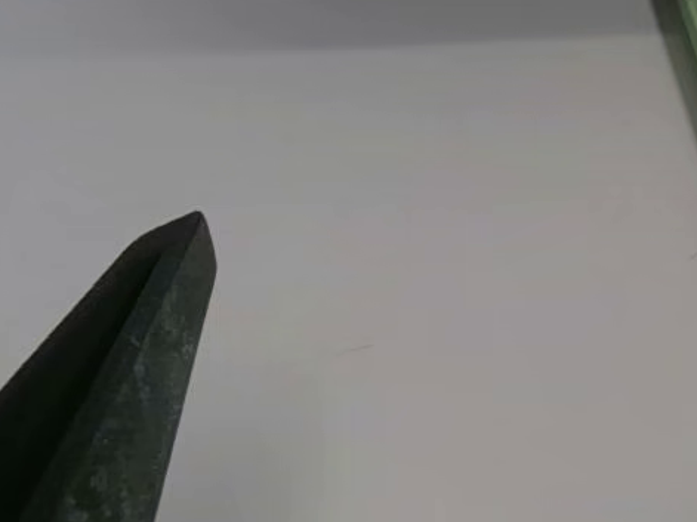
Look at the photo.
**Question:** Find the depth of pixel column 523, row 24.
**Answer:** roughly 38.5 cm

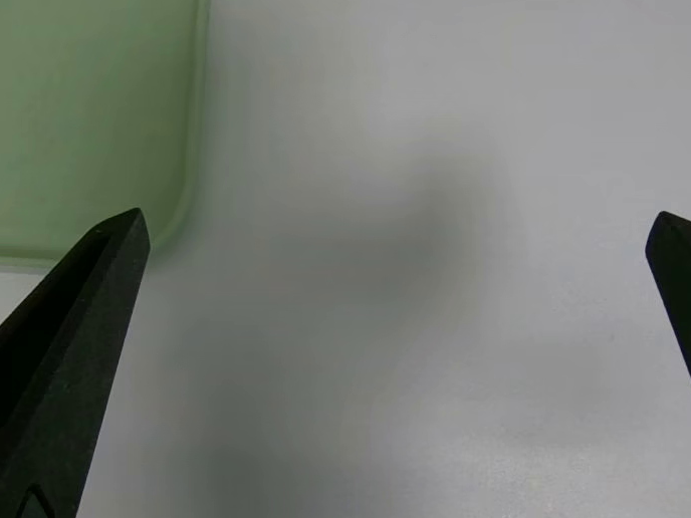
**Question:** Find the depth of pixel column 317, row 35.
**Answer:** roughly 24.6 cm

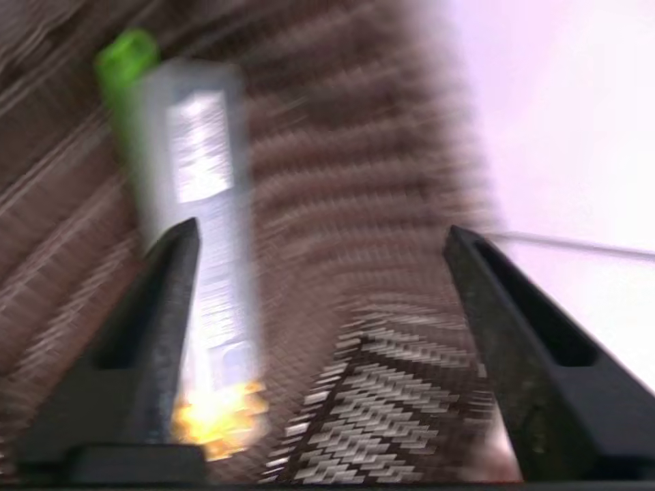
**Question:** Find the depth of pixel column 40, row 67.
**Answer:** roughly 14.5 cm

